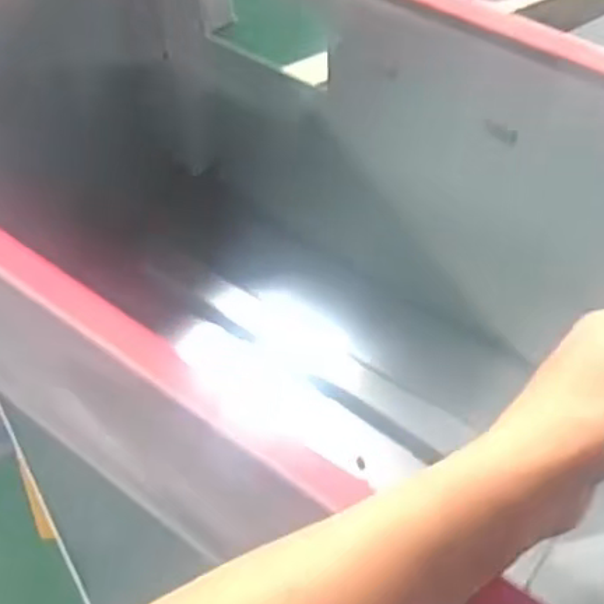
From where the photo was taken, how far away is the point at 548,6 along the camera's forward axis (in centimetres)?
96.5

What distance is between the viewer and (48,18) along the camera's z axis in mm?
634

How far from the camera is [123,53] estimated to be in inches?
27.24

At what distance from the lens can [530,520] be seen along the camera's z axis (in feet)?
0.842

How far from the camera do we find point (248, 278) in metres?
0.811

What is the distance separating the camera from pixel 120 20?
2.221 ft

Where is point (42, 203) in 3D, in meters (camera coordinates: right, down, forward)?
(-0.226, -0.085, 0.694)

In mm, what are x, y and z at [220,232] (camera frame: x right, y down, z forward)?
(-82, -68, 796)

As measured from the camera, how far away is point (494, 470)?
24.5 centimetres

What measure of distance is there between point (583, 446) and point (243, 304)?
58.4cm

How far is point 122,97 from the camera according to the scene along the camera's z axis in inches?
27.93

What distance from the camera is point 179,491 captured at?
50.3 cm

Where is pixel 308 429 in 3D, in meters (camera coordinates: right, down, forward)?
(0.006, 0.134, 0.821)
